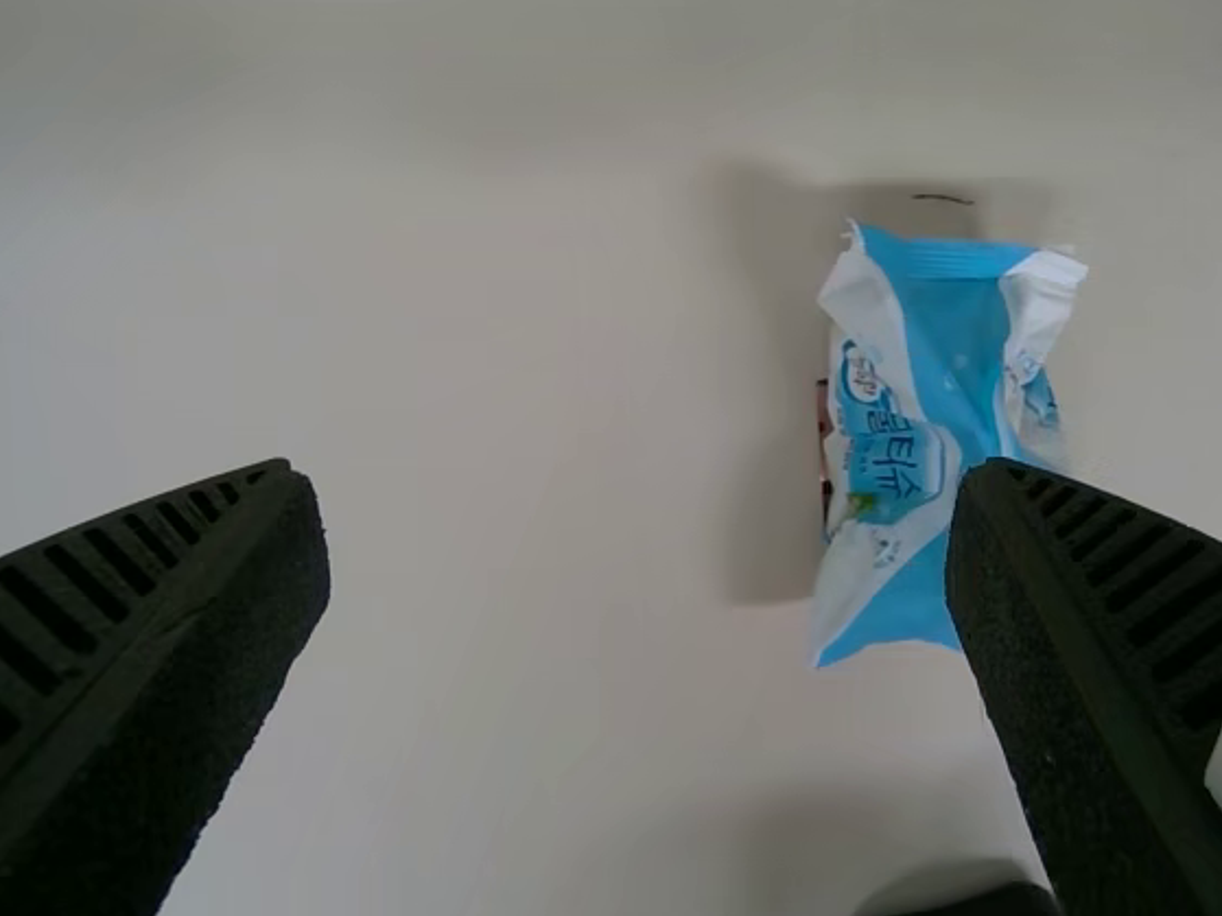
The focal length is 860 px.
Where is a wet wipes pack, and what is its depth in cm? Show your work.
Position in the image: (947, 324)
Opposite edges: (906, 639), (958, 240)
Apparent size = sqrt((958 - 906)**2 + (639 - 240)**2) = 402 px
True size ~ 11.5 cm
Distance from the camera = focal length * true size / apparent size = 860 * 11.5 / 402 = 24.6 cm
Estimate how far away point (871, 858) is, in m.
0.307
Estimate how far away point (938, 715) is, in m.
0.310
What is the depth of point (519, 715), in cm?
26.4
